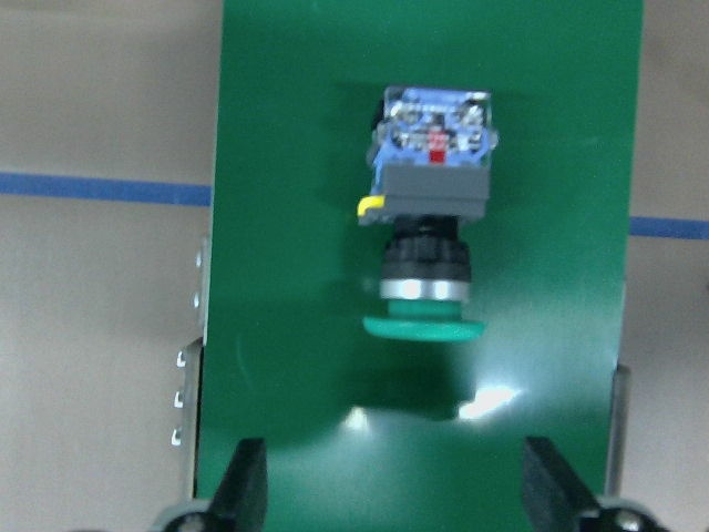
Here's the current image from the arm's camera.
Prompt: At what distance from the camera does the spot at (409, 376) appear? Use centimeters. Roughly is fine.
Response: approx. 18 cm

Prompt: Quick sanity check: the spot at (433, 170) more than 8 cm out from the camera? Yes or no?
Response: yes

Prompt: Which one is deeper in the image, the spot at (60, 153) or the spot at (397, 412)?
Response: the spot at (60, 153)

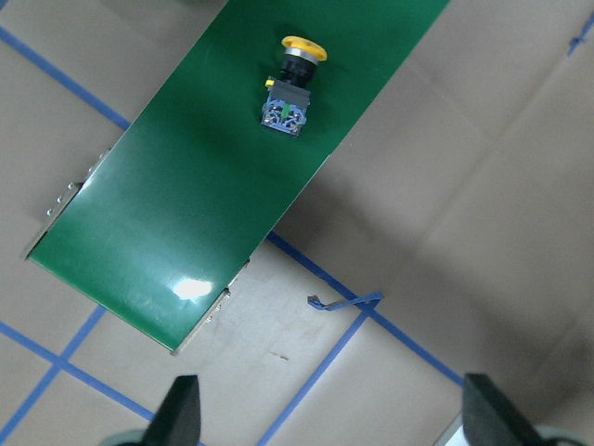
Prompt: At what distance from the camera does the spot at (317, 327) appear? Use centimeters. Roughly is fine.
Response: approx. 50 cm

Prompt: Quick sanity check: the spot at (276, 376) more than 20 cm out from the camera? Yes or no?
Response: yes

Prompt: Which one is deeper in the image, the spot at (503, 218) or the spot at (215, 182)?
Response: the spot at (503, 218)

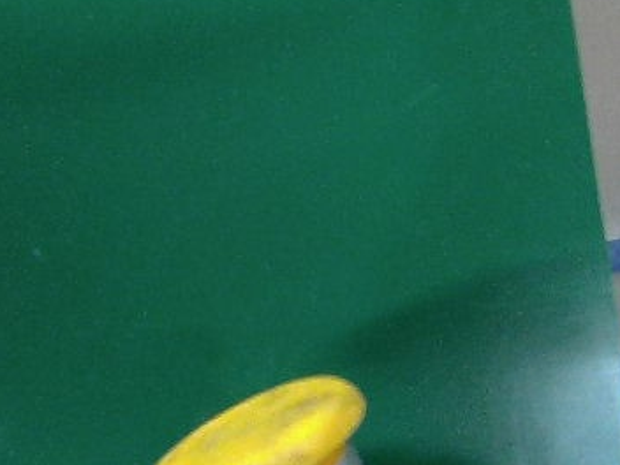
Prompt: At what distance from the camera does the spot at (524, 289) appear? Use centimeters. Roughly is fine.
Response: approx. 17 cm

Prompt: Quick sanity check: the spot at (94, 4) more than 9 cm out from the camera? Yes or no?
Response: yes

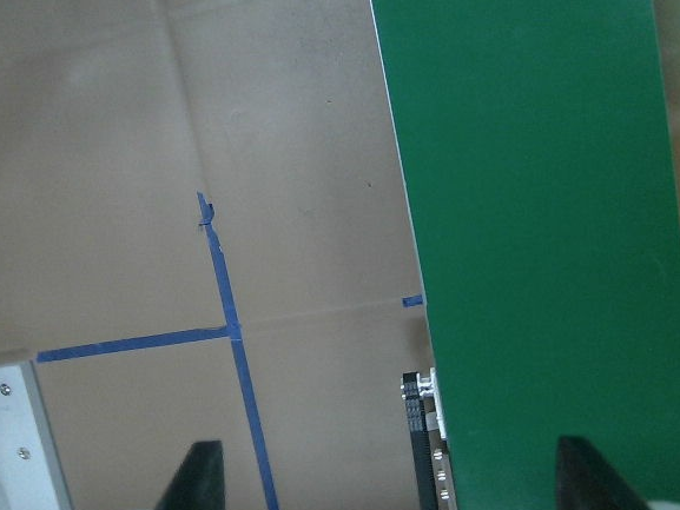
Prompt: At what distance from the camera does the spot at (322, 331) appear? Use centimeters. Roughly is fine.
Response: approx. 43 cm

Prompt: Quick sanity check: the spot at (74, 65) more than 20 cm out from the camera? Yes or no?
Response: yes

